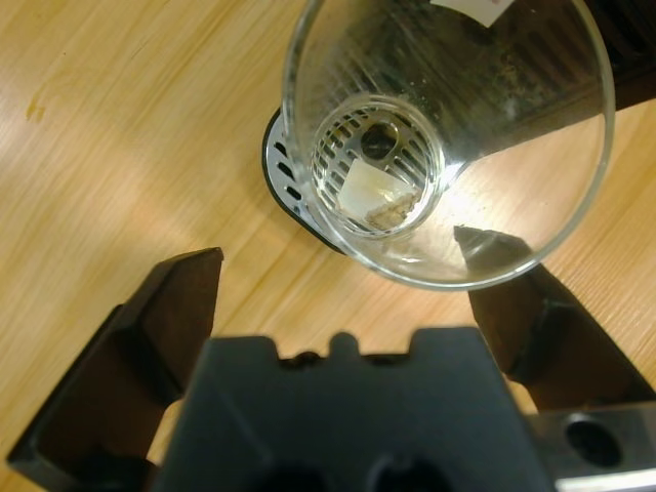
Prompt: What is the Euclidean distance between the spot at pixel (8, 168) and the spot at pixel (219, 71)? Use centimeters. Format: JSON
Response: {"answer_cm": 11.4}

Prompt: From where this photo was taken, how far away is the spot at pixel (268, 303)? Use centimeters. Format: JSON
Response: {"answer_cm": 17.1}

Prompt: Give the 3D distance separating the spot at pixel (302, 239) and the spot at pixel (611, 232). Use centimeters. Format: JSON
Response: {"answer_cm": 19.8}

Prompt: Please estimate how far the spot at pixel (222, 178) lies from the spot at pixel (77, 301). Use centimeters. Format: JSON
Response: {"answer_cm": 9.9}

